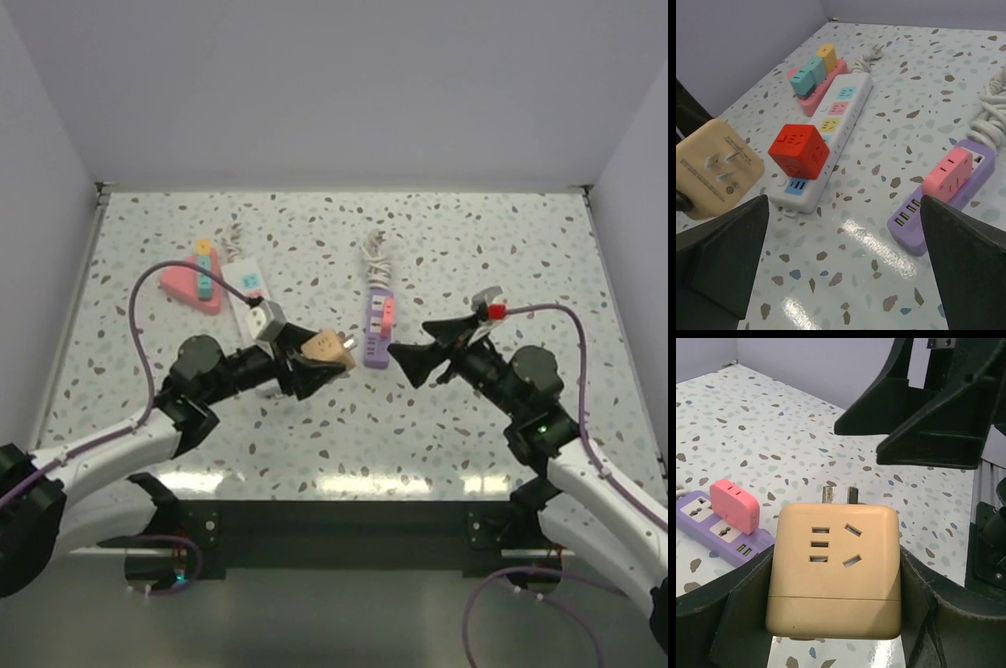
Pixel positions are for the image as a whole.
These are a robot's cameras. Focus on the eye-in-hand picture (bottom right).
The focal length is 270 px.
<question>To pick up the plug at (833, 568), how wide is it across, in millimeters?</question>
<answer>I'd put it at 55 millimeters.</answer>
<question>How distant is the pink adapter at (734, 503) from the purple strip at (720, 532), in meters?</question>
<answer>They're about 0.052 meters apart.</answer>
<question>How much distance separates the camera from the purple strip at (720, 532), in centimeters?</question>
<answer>33.3 centimeters or so.</answer>
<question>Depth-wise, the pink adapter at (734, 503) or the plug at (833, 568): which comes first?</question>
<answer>the plug</answer>
